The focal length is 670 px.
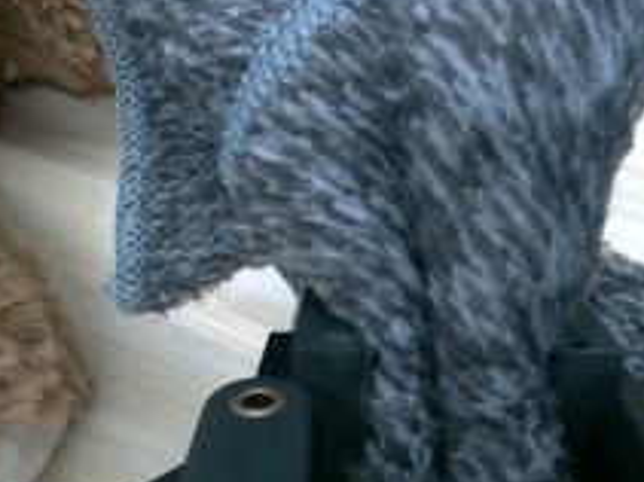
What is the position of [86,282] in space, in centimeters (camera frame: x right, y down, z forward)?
(-6.6, 1.2, 19.4)

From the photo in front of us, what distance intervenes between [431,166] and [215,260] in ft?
0.174

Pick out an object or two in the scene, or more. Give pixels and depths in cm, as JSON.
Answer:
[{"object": "cloth", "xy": [444, 117], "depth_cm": 7.2}]

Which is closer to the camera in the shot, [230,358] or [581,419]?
[581,419]

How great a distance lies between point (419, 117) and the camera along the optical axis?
0.241ft

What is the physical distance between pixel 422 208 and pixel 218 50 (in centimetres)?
3.4

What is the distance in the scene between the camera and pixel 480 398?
73 millimetres

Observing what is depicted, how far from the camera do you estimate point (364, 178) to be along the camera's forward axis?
0.079 m

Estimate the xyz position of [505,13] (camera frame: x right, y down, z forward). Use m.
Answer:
(0.020, -0.024, 0.070)

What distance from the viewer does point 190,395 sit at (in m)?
0.182

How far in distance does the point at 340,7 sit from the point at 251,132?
0.018 meters

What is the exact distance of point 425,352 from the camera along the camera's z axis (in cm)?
7.8

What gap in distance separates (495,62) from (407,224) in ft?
0.069

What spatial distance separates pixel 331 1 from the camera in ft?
0.253

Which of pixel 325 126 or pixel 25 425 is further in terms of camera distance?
pixel 25 425

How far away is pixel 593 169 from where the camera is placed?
0.074 m

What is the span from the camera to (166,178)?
105 millimetres

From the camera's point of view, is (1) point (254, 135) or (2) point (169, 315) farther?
(2) point (169, 315)
